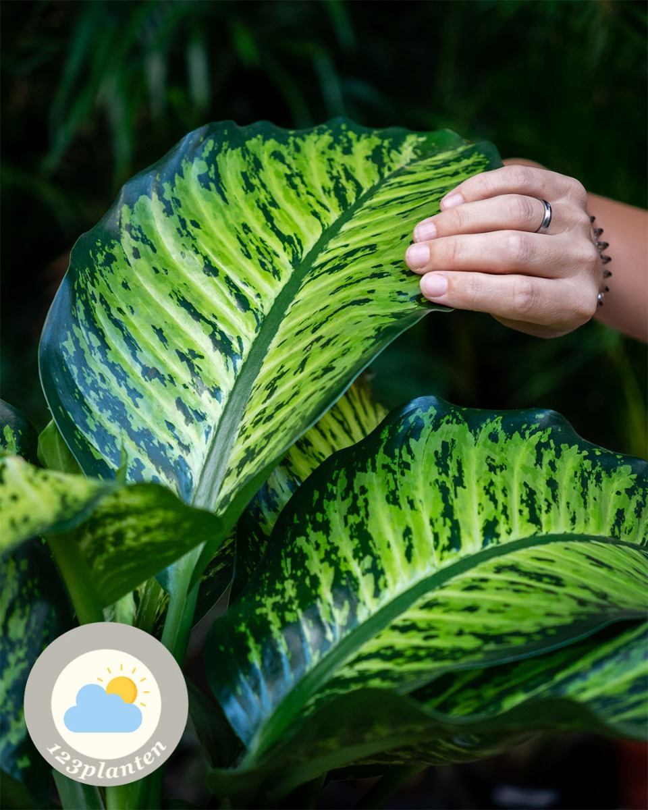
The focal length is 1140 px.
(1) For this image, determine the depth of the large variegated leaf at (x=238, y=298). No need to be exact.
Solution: 512 millimetres
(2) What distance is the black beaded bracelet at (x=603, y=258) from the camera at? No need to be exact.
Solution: 681 millimetres
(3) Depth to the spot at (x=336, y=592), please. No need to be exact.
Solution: 455 millimetres
